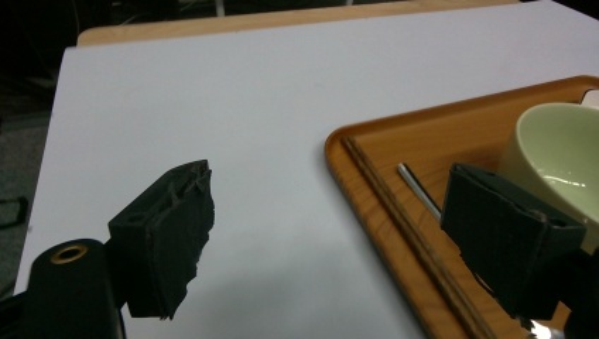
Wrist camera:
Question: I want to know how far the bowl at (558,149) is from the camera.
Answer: 232 mm

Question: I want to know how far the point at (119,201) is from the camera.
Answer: 216 mm

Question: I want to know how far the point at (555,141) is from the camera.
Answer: 230 mm

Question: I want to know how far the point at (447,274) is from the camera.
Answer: 193 mm

